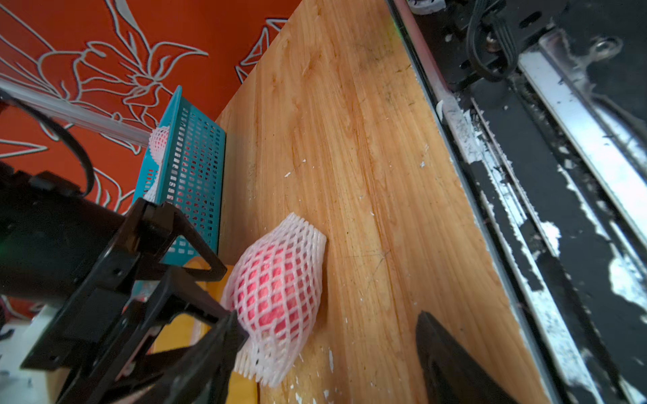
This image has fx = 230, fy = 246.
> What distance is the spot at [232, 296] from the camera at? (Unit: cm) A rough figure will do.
Depth: 17 cm.
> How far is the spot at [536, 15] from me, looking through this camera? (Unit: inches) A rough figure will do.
Close to 5 in.
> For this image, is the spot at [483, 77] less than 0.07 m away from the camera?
no
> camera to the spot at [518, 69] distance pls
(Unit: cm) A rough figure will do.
About 14 cm from the camera.
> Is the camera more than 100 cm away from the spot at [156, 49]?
no
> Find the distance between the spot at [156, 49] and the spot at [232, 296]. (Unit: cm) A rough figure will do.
Straight line: 59 cm.
